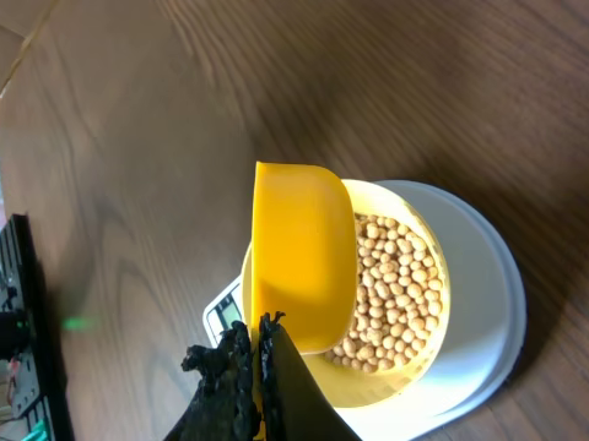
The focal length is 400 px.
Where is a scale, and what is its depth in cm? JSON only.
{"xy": [471, 366], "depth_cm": 20.2}
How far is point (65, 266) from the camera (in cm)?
53.7
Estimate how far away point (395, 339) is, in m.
0.220
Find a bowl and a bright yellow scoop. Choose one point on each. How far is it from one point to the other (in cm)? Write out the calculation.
Bowl: at (354, 387), depth ~ 21.3 cm
Bright yellow scoop: at (302, 210), depth ~ 11.9 cm
Offset across the image ~ 10.3 cm
Depth offset = 21.3 - 11.9 = 9.4 cm
Straight-line distance = sqrt(offset across the image**2 + depth offset**2) = sqrt(10.3**2 + 9.4**2) = 13.9 cm
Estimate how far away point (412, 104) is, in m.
0.287
